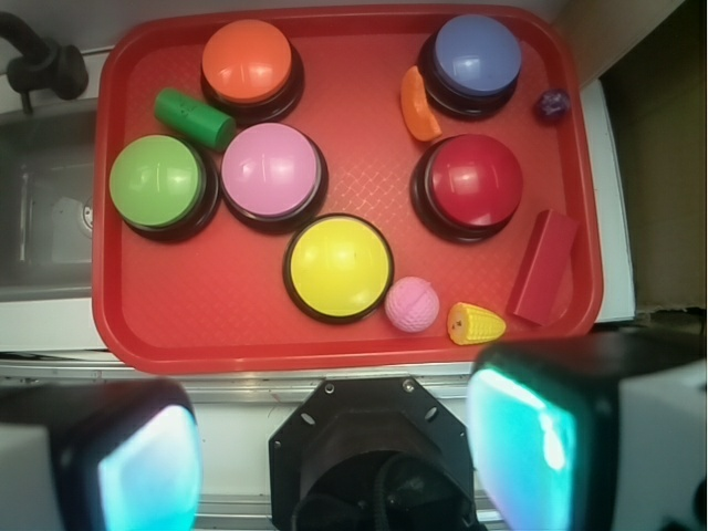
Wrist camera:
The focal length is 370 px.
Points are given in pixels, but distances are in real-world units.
line length the point at <496, 155> to the point at <280, 363> ... 0.230 m
small purple ball pixel ... <552, 104>
blue button pixel ... <478, 53>
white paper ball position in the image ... not in view
